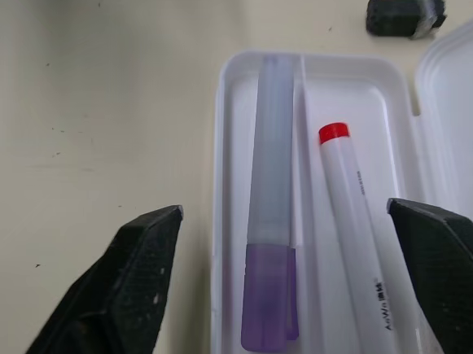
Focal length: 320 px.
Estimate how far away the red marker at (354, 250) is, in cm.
13.6
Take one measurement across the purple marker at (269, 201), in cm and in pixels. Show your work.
Actual size ≈ 12.7 cm
Opposite edges: (269, 56), (269, 351)
Size in the image = 351 − 56 = 295 px
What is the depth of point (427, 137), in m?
0.143
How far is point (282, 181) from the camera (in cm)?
12.8
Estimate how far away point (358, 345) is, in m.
0.131
